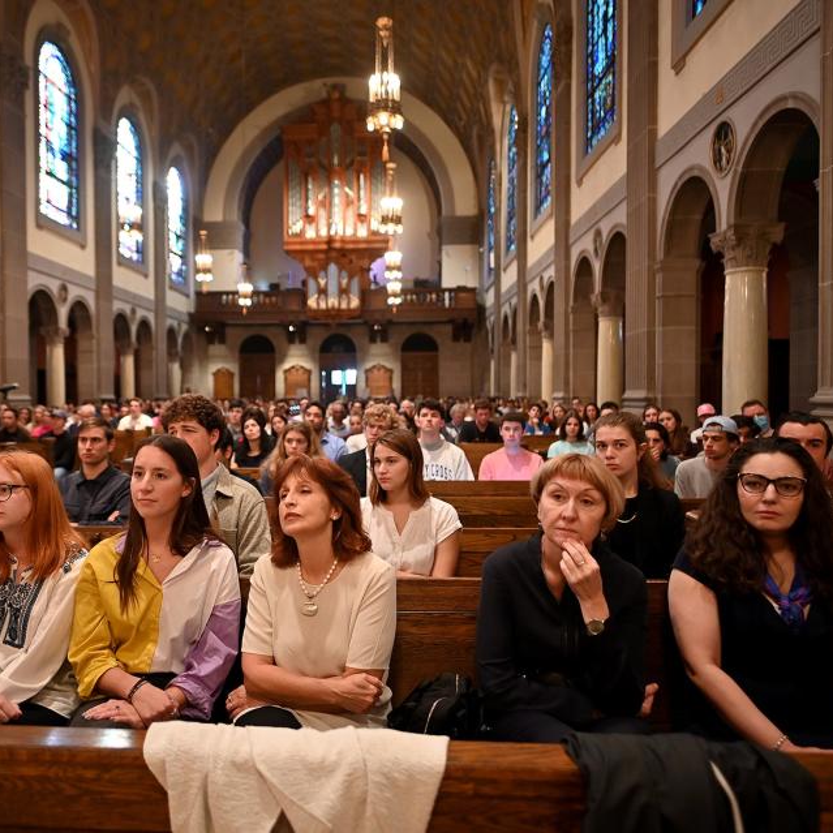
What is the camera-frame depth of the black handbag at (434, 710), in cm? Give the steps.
Edges: (389, 713), (480, 713)
True size parallel to the image plane ≈ 26.9 cm
Apparent size = 480 - 389 = 91 px
Focal length ≈ 750 px
Distance = focal length × true size / apparent size = 750 × 26.9 / 91 = 221.7 cm
